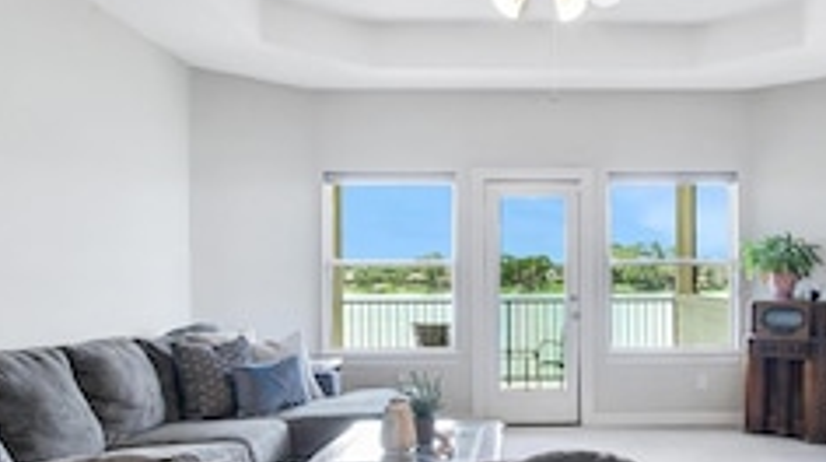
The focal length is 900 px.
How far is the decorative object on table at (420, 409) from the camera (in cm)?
356.2
